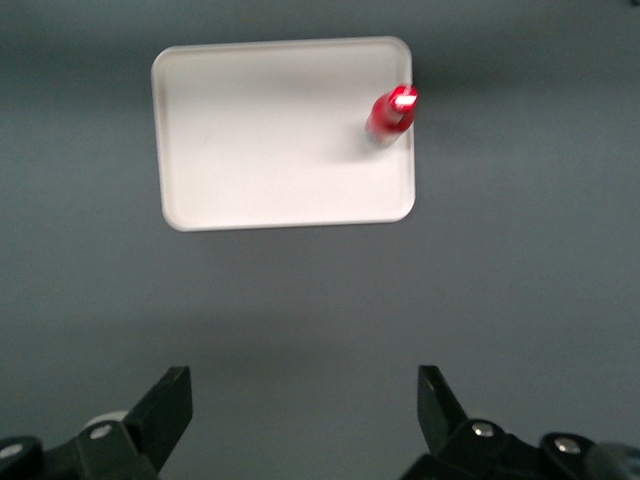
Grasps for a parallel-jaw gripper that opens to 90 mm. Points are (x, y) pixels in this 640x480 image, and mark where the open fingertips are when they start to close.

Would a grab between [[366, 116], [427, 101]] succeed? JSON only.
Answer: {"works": true}

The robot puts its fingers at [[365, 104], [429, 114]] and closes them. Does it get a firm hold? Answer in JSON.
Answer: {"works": true}

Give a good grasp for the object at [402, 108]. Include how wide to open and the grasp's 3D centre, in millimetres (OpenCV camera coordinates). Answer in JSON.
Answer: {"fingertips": [[380, 86], [411, 131]], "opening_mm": 66, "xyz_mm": [88, -162, 474]}

